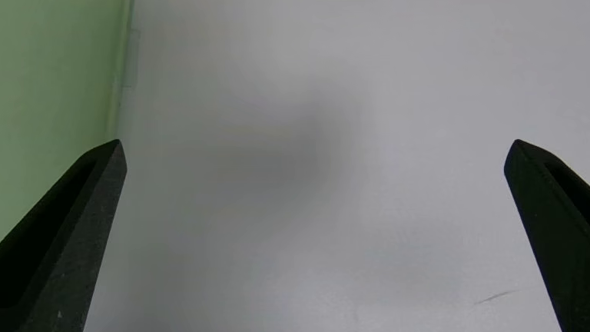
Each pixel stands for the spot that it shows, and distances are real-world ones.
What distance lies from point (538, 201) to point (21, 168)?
239 millimetres

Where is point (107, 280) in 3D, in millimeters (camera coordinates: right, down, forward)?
(-94, 58, 245)

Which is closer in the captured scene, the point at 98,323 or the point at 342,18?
the point at 98,323

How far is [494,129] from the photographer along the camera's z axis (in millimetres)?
264

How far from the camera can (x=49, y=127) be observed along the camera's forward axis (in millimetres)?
251

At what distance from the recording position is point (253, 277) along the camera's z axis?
0.249m

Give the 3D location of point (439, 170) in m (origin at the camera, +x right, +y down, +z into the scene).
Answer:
(0.074, 0.002, 0.260)

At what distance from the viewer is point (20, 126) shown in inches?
9.85

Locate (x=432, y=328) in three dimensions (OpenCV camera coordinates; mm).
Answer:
(68, 81, 250)

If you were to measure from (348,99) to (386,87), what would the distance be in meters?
0.021

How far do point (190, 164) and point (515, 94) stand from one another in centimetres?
17.3

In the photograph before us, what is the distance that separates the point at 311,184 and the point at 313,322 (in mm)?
69

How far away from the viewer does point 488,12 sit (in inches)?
10.70

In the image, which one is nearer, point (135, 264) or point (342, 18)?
point (135, 264)

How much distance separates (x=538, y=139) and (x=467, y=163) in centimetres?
4.0

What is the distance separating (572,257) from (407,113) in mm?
180

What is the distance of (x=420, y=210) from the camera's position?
0.843 ft

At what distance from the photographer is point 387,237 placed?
25.4 cm

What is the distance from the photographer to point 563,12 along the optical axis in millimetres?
274

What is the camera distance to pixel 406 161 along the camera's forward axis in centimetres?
26.0

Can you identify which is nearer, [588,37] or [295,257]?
[295,257]
